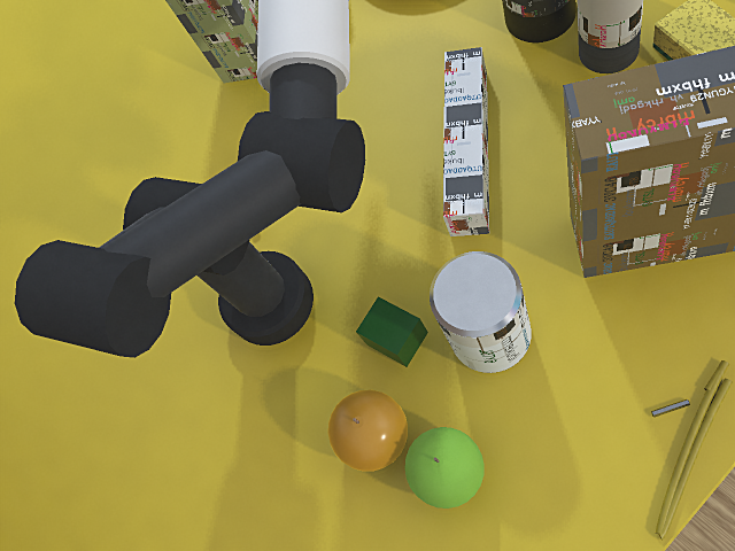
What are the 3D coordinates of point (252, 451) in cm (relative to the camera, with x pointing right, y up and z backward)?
(-10.9, -16.7, -71.6)

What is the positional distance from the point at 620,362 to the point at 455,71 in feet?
1.088

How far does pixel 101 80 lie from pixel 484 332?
64.4 cm

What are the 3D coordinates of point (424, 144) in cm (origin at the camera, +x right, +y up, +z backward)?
(6.0, 13.9, -80.0)

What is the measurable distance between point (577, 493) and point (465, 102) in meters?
0.382

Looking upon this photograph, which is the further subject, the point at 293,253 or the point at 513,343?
the point at 293,253

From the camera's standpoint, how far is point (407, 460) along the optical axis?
627 millimetres

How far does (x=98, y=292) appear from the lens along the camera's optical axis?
0.483 metres

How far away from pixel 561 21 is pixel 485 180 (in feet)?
0.670

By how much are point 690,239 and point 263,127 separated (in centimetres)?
36.7

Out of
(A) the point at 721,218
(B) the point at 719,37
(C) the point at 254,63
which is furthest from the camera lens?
(C) the point at 254,63

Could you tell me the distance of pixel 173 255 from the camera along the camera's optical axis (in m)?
0.520

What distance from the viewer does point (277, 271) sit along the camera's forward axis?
2.437 feet

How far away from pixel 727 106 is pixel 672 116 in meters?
0.035

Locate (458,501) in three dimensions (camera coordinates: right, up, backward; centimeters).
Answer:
(7.4, -18.2, -61.0)

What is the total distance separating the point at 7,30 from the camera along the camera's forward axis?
3.465 ft

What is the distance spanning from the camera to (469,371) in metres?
0.691

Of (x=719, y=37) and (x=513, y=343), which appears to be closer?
(x=513, y=343)

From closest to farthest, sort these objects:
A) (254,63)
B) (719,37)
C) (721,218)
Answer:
(721,218) < (719,37) < (254,63)

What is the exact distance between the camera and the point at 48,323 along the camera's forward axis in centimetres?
50.2

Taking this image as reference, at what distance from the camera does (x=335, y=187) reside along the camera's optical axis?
1.827 ft

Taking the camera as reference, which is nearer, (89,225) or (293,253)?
(293,253)

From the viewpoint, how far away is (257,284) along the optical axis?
2.247 feet
